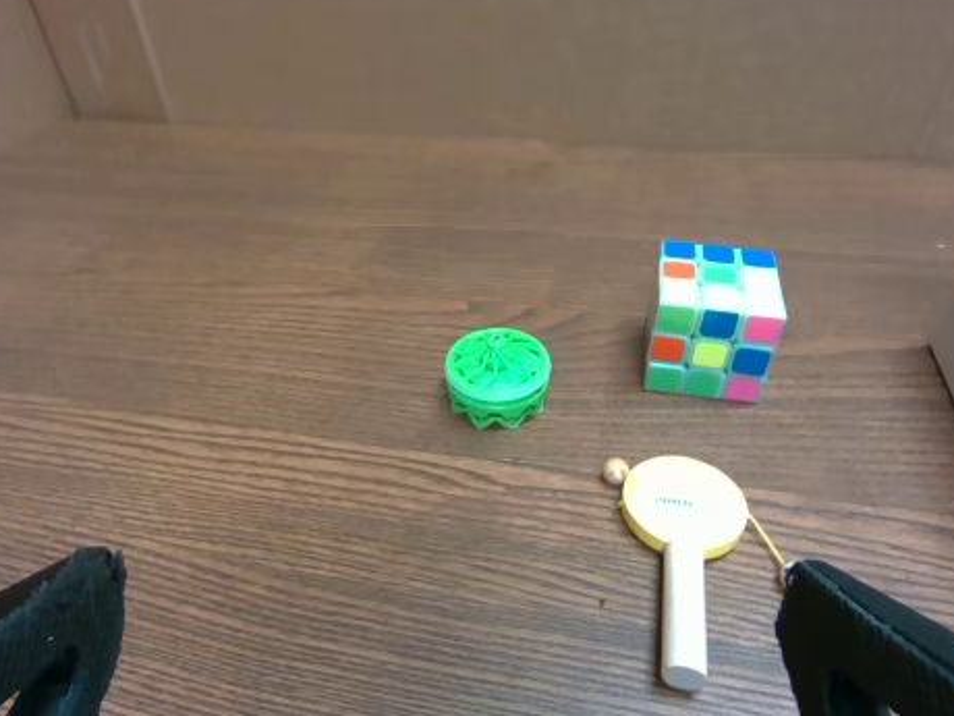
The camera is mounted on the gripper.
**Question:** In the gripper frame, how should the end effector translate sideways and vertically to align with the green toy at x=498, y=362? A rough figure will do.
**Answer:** Right by 2 cm / down by 8 cm.

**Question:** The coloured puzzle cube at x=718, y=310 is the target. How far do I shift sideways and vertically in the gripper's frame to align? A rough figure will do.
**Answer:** Right by 12 cm / down by 5 cm.

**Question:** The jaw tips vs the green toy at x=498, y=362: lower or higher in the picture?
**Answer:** Lower.

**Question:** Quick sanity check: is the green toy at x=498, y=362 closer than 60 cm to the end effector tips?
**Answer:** Yes.

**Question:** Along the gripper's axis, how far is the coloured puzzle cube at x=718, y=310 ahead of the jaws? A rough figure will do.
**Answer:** 21 cm.

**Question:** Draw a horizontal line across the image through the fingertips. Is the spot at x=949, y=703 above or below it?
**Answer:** Below.

